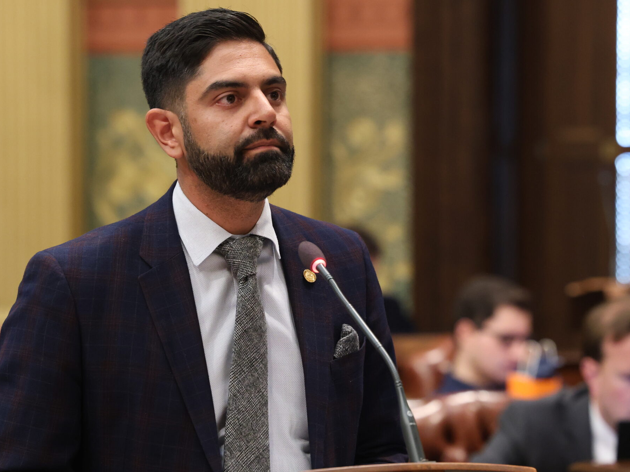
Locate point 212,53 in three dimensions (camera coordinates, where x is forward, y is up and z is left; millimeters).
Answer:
(2853, 273, 153)

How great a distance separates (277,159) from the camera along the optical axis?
9.24 ft

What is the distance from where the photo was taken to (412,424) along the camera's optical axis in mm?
2602

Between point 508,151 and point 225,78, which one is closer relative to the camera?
point 225,78

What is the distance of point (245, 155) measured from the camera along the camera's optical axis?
9.17ft

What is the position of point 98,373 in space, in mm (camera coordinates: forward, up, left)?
(2710, -196, 308)

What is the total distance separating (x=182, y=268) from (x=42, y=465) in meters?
0.43

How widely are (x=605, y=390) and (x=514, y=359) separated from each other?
2.47 m

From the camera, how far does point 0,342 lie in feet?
9.11

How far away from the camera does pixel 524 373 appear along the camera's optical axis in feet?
28.6

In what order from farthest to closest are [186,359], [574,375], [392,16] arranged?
[392,16] → [574,375] → [186,359]

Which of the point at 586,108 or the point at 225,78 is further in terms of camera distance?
the point at 586,108

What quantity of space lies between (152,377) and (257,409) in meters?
0.17

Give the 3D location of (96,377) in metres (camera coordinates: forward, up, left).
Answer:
(2.71, -0.20, 0.31)

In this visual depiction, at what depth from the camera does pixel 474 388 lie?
8364mm

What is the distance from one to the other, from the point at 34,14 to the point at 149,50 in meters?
8.64

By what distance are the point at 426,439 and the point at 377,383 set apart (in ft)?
12.1

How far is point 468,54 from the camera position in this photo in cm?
1188

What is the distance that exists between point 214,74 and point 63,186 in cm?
878

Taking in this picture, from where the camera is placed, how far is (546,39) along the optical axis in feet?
39.5

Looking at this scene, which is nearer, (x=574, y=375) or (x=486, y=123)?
(x=574, y=375)

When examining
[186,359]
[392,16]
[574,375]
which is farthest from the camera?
[392,16]

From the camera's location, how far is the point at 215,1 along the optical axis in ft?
34.6
